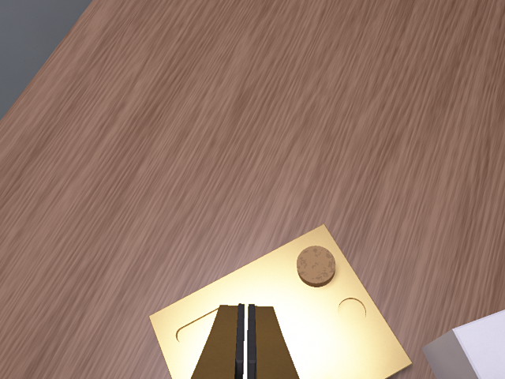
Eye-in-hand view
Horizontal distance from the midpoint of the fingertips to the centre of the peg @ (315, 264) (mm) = 52
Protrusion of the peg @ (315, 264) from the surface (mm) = 9
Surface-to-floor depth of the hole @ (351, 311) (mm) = 3
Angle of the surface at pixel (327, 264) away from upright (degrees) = 90
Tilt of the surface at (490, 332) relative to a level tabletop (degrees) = 0
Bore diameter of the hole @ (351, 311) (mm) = 15
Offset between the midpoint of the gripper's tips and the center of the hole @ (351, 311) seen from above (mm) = 47
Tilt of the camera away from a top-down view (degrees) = 28
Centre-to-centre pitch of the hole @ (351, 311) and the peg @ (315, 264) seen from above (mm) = 30
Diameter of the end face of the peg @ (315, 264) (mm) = 22
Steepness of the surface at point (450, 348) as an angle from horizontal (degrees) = 90
